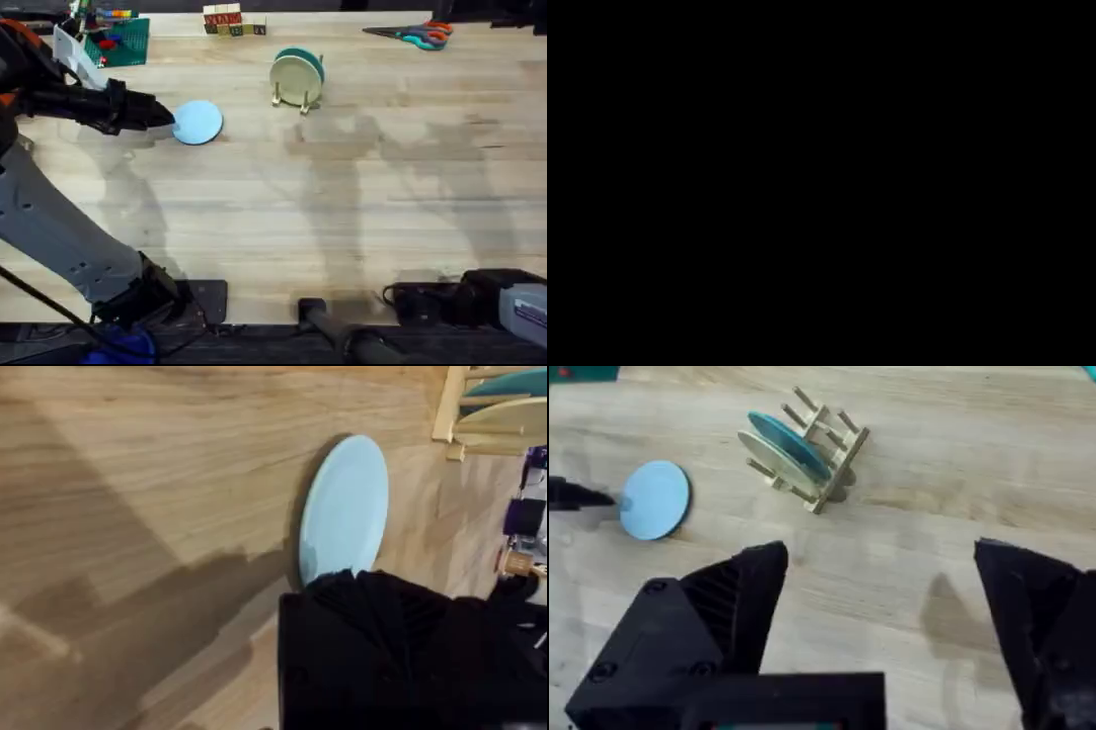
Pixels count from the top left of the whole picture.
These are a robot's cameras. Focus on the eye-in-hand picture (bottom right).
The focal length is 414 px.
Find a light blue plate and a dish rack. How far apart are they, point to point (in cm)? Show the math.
Light blue plate: pixel (656, 498), depth ≈ 58.5 cm
Dish rack: pixel (841, 445), depth ≈ 50.9 cm
Difference across the image ≈ 27.6 cm
Depth difference = 58.5 - 50.9 = 7.6 cm
Straight-line distance = √(difference across the image² + depth difference²) = √(27.6² + 7.6²) = 28.6 cm
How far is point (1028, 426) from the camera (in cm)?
47.4
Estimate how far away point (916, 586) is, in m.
0.468
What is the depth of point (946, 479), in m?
0.486
